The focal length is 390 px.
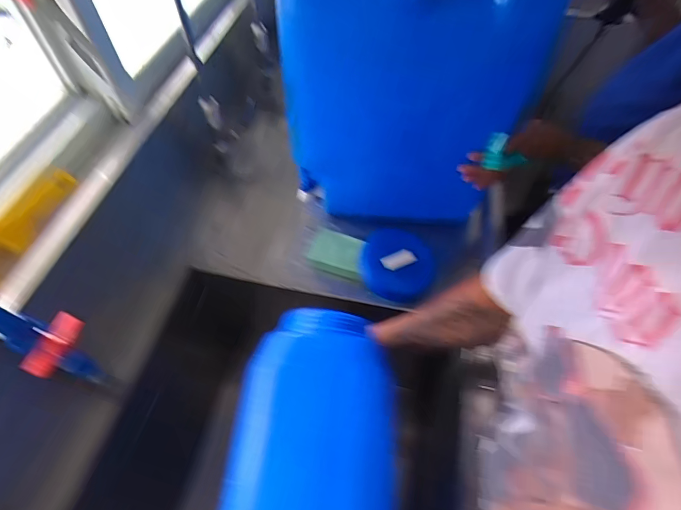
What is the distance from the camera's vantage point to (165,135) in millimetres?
703

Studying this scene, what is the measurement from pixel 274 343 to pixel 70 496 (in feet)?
1.681

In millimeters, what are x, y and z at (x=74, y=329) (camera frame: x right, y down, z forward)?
(-296, 83, 433)

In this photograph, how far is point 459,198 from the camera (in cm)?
67.7

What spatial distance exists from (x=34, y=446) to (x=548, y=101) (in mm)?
1152

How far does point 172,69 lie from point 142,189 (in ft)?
0.771

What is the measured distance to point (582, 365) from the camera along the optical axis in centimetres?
24.9

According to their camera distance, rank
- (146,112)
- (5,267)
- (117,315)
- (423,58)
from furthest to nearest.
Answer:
(117,315)
(146,112)
(423,58)
(5,267)

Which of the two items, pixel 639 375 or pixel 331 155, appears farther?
pixel 331 155

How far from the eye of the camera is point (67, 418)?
0.706 metres

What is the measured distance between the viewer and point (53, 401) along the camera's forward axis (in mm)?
702

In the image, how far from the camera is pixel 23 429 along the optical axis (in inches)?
26.17

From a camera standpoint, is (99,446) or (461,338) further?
(99,446)

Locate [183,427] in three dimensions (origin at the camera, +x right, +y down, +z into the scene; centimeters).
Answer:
(-31.6, 34.9, 78.5)

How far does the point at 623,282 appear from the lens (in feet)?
0.739

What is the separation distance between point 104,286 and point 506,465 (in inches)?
29.23

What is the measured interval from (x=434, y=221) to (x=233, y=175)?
0.424 m

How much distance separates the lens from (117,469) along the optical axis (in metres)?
0.703

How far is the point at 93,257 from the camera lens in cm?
74.0

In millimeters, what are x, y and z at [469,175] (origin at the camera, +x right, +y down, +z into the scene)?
(192, -119, 580)

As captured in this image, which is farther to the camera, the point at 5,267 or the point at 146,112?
the point at 146,112

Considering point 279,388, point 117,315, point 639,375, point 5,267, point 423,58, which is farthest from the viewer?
point 117,315

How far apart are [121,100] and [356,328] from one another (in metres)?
0.531
